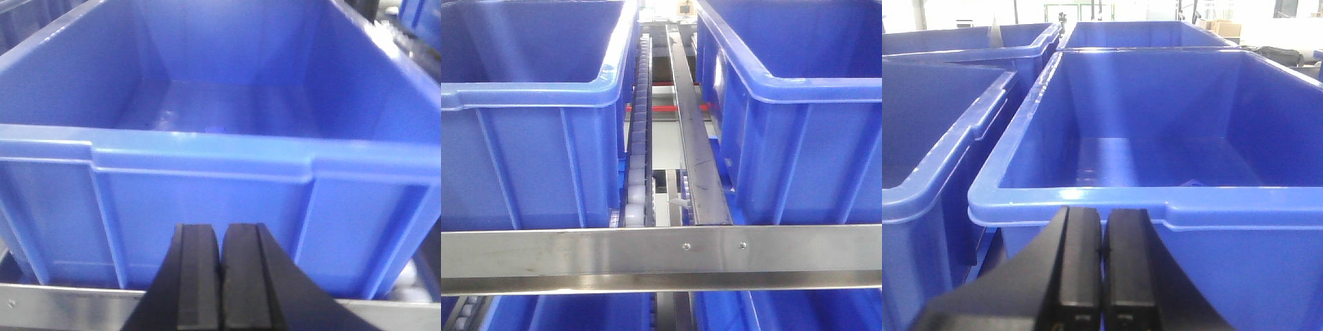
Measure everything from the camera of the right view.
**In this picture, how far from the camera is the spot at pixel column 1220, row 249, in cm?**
21.6cm

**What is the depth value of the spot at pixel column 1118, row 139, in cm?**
66.8cm

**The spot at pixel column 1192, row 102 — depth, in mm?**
642mm

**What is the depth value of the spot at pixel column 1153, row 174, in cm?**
54.4cm

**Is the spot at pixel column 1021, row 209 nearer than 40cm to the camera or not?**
yes

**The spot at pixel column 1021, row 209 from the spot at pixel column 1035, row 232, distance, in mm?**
18mm

